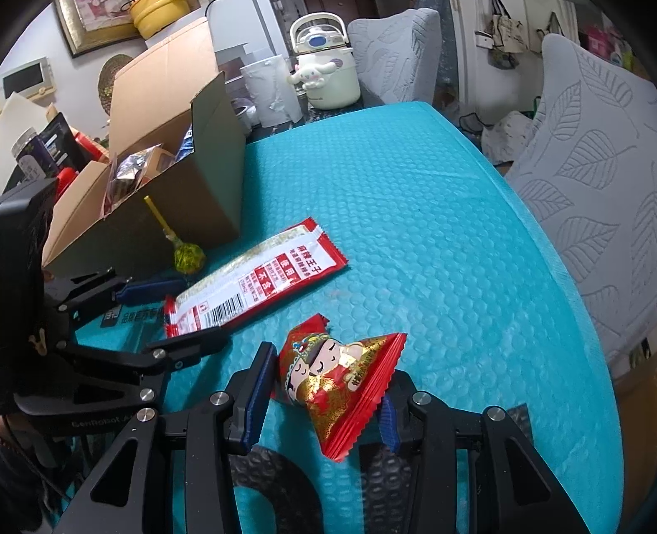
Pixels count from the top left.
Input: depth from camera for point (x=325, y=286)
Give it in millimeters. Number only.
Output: 160
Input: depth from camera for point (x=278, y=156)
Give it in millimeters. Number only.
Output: 287
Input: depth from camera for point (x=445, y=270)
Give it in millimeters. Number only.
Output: 143
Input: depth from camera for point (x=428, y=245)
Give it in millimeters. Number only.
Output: 157
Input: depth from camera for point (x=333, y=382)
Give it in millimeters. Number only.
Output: 83
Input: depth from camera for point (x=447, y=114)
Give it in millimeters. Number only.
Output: 1414
